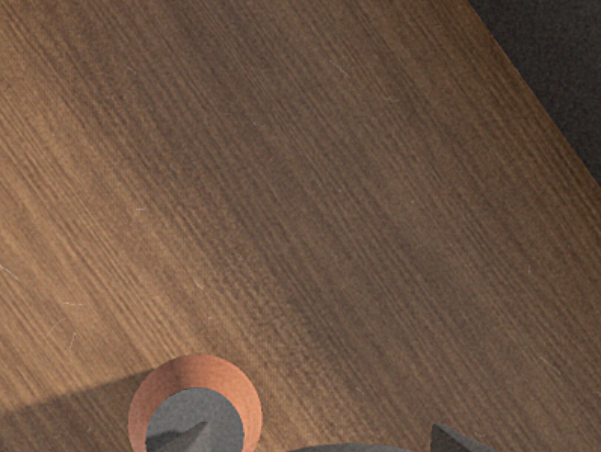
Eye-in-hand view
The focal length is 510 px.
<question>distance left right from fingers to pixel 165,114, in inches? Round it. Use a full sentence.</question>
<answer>Relative to the jaws, the side-to-side position of pixel 165,114 is 4 in to the left.</answer>
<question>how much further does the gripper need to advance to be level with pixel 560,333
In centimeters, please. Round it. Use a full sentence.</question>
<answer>Moving straight along its axis, the tool tip reaches the level of pixel 560,333 after 21 cm.</answer>
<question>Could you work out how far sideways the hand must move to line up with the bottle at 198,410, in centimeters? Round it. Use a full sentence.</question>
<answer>Taken left-right from the claw, the bottle at 198,410 is located 4 cm to the left.</answer>
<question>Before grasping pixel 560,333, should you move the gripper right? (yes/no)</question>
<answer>yes</answer>
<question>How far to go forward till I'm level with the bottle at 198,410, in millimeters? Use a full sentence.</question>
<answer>Projected onto the approach axis, the distance from the fingertips to the bottle at 198,410 comes to 5 mm.</answer>
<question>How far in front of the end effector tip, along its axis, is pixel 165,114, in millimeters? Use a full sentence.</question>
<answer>The along-axis distance from the fingertips to pixel 165,114 works out to 215 mm.</answer>
